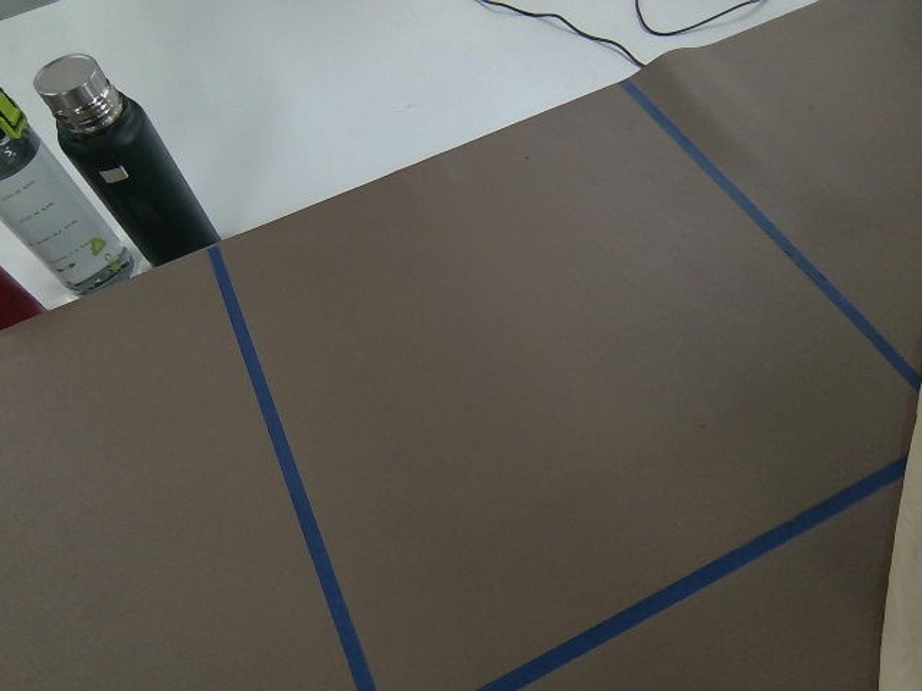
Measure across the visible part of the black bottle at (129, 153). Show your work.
True size ~ 6.7 cm
Opposite edges: (86, 180), (159, 136)
Apparent size = sqrt((159 - 86)**2 + (180 - 136)**2) = 85 px
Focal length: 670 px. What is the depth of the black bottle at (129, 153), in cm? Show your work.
Depth = focal length * true size / apparent size = 670 * 6.7 / 85 = 52.8 cm
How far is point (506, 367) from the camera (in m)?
0.477
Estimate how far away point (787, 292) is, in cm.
49.0
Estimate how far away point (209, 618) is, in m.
0.404
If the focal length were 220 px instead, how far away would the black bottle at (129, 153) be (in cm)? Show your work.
Depth = focal length * true size / apparent size = 220 * 6.7 / 85 = 17.3 cm
